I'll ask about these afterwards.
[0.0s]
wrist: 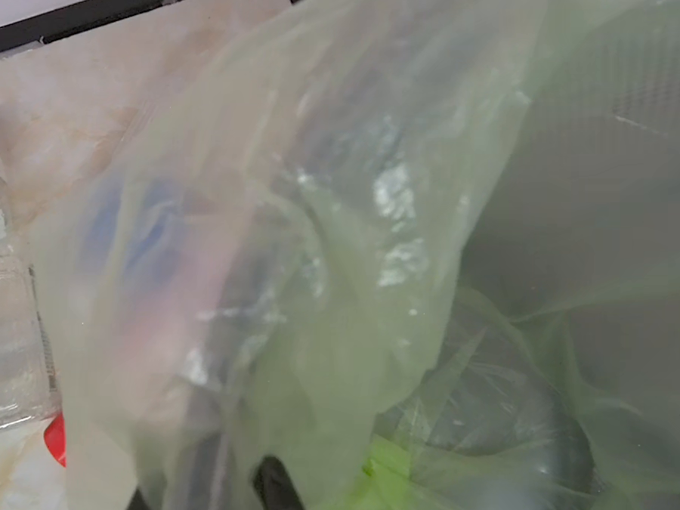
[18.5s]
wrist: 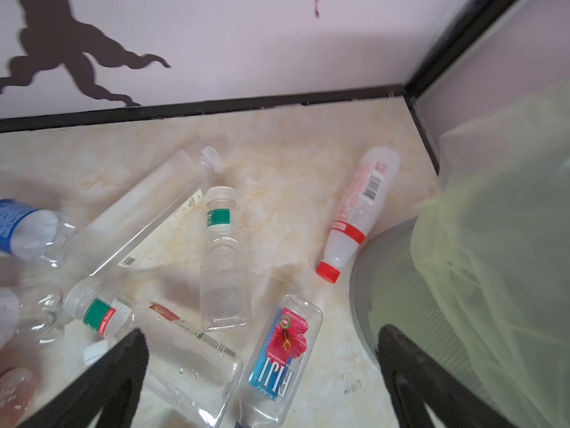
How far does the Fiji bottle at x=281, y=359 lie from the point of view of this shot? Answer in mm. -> about 268 millimeters
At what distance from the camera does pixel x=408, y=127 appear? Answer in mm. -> about 477 millimeters
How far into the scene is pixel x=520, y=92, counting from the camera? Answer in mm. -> about 396 millimeters
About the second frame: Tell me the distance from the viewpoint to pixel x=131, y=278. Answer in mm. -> about 295 millimeters
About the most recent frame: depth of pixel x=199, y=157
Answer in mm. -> about 307 millimeters
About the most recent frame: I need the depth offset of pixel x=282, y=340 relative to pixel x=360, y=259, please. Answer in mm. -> about -101 millimeters
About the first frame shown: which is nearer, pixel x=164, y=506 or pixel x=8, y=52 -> pixel x=164, y=506
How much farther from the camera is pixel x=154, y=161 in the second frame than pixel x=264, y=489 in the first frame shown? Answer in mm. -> 258 millimeters
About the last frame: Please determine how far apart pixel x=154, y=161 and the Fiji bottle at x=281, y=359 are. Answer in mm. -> about 302 millimeters
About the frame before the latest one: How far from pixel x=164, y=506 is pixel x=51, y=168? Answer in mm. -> about 325 millimeters
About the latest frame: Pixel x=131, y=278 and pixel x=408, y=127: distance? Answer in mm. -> about 522 millimeters
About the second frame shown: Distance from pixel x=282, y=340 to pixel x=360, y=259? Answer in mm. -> about 167 millimeters
